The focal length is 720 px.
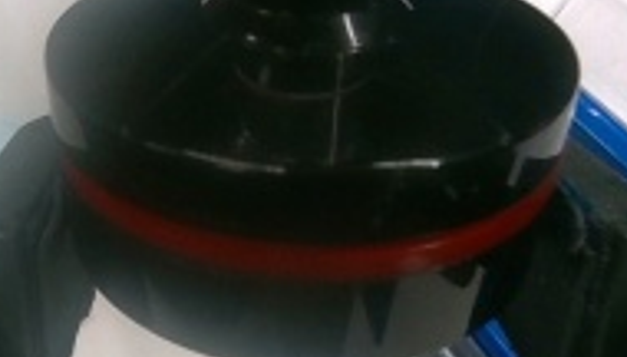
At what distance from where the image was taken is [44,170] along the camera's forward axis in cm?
7.6

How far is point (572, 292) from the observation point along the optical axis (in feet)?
0.26

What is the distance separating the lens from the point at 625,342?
0.254 feet

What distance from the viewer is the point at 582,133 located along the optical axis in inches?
8.44

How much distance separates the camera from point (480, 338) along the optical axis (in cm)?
16.6
